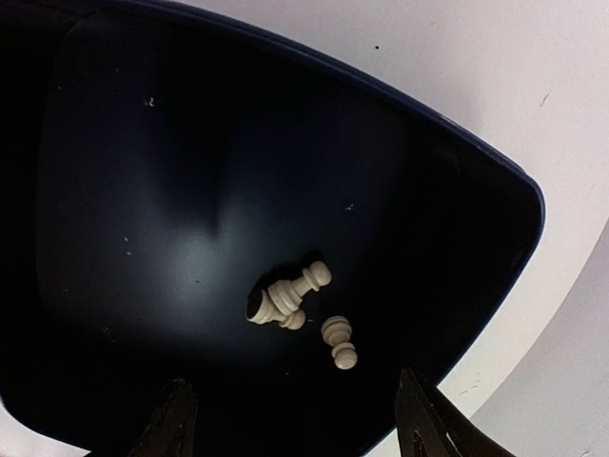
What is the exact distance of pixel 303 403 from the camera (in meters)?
0.188

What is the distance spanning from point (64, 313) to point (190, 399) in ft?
0.343

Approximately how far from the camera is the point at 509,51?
11.8 cm

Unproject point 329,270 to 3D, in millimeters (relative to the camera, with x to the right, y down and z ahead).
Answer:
(15, 20, 153)

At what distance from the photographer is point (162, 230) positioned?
131 mm

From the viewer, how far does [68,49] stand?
0.297ft

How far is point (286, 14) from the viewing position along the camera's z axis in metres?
0.103

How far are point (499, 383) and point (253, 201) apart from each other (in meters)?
0.288

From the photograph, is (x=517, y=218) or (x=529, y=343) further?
(x=529, y=343)

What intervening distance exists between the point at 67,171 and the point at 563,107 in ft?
0.830

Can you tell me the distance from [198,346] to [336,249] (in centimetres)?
9.0

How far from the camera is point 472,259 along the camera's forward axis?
0.116m

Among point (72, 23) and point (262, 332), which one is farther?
point (262, 332)

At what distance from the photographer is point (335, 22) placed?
0.107 meters

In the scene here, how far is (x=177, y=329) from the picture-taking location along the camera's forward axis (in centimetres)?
15.6

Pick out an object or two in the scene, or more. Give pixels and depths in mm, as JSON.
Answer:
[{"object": "pawn", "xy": [338, 341], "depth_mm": 157}, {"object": "dark blue tray", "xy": [142, 189], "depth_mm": 122}]

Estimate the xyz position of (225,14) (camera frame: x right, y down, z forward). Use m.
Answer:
(-0.026, -0.078, 0.100)

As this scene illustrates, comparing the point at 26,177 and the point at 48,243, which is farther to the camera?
the point at 48,243
